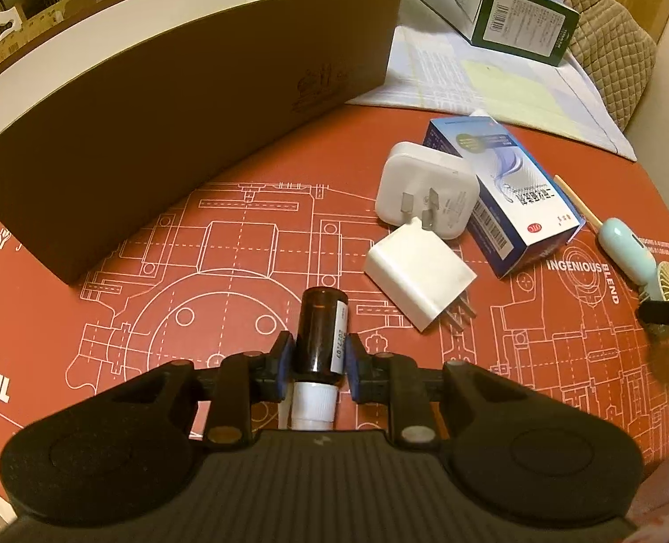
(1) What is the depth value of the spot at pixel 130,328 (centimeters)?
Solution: 16.6 cm
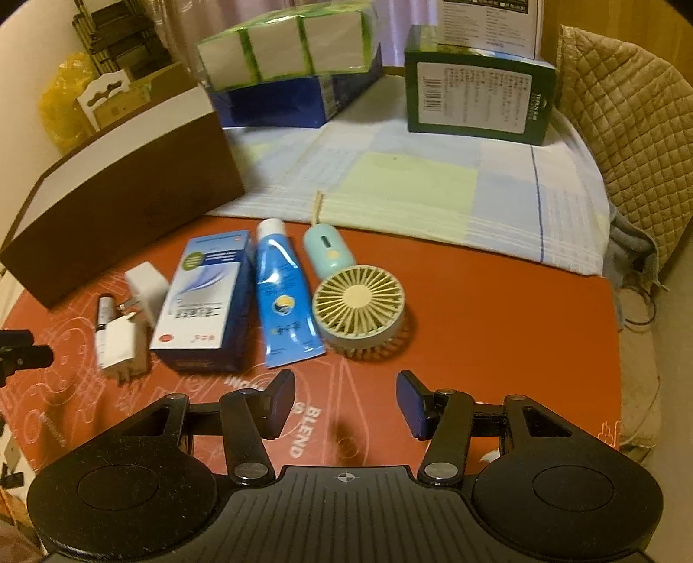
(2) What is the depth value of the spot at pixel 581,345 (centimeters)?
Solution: 20.9 cm
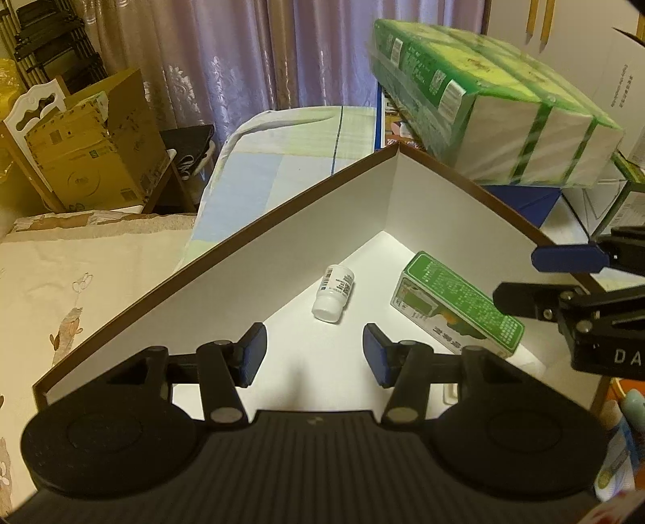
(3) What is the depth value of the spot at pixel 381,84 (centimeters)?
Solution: 34.5 cm
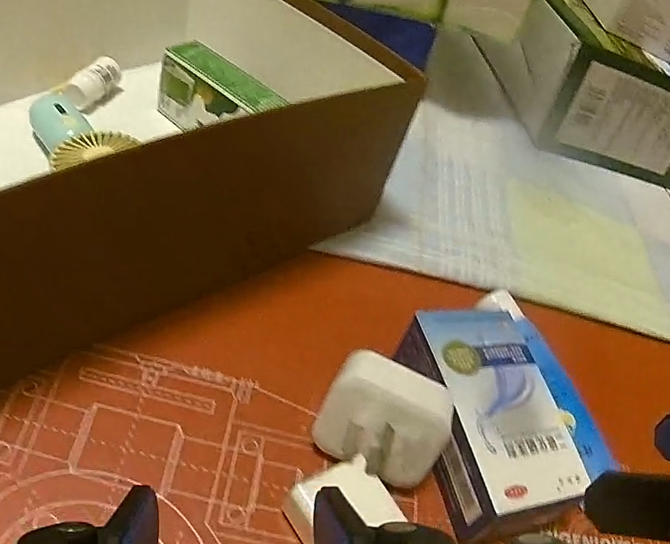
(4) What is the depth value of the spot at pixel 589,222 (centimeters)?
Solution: 51.9 cm
